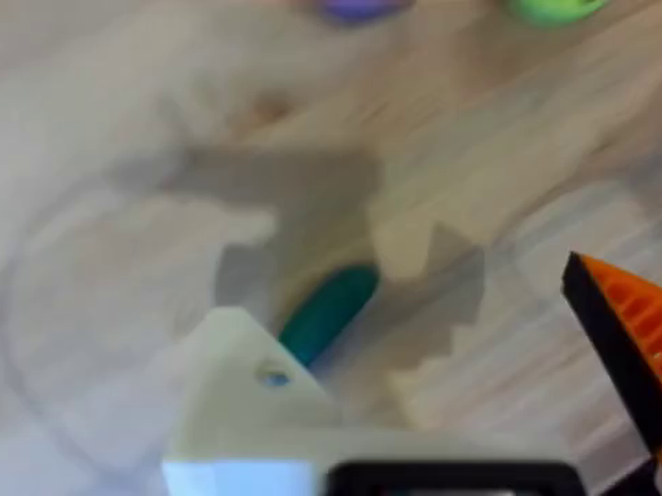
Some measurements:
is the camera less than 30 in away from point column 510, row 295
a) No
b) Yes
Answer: b)
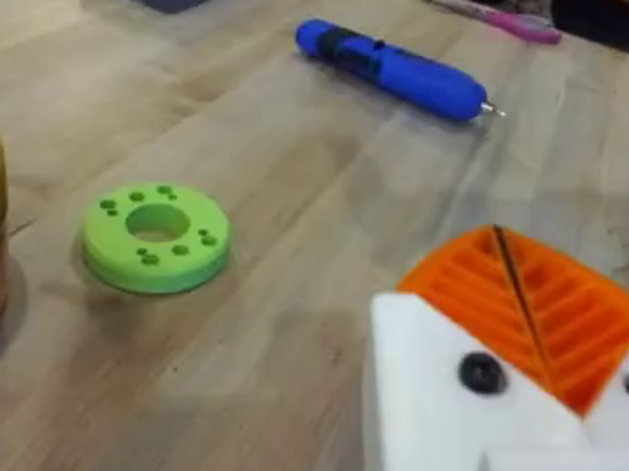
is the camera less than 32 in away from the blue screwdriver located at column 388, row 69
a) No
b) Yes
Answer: b)
